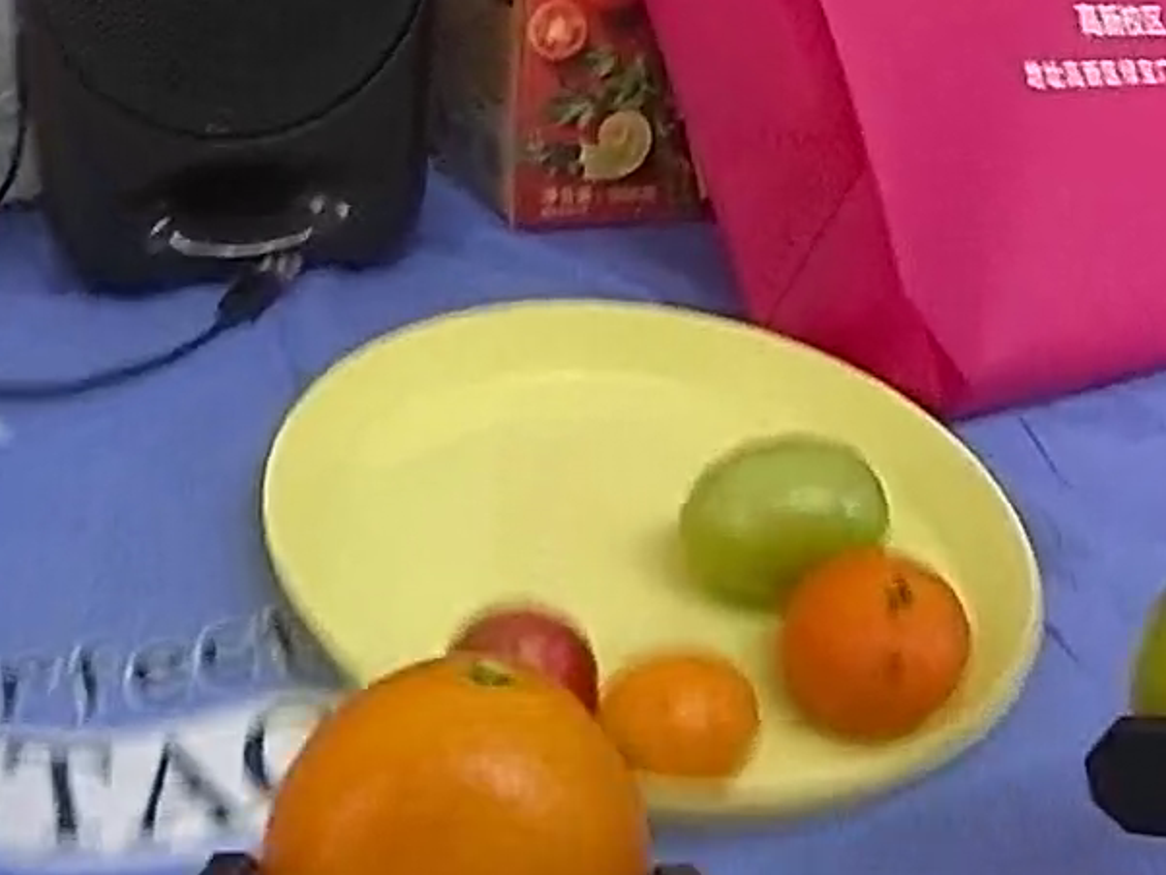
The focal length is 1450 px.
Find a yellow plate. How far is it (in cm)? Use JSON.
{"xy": [490, 457], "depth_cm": 37.7}
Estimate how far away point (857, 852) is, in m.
0.28
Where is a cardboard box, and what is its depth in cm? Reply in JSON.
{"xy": [554, 117], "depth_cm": 47.0}
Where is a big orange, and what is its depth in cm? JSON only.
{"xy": [458, 823], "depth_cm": 13.5}
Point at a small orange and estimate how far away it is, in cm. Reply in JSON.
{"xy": [878, 632], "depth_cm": 29.2}
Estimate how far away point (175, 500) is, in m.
0.36
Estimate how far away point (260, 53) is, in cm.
41.2
